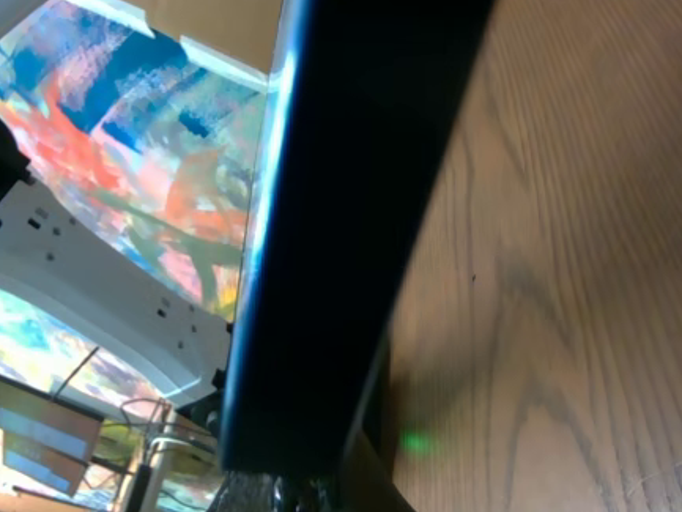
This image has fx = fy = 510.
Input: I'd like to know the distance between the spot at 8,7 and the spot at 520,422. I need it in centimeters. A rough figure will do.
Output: Approx. 34 cm
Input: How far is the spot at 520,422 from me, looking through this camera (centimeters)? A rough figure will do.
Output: Approx. 32 cm
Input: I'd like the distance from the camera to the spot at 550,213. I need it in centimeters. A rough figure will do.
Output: Approx. 37 cm
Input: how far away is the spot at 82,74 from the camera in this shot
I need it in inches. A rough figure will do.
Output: Approx. 35 in
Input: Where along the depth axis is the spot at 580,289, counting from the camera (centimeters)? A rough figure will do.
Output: Approx. 32 cm
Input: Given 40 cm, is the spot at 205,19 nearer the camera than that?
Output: No
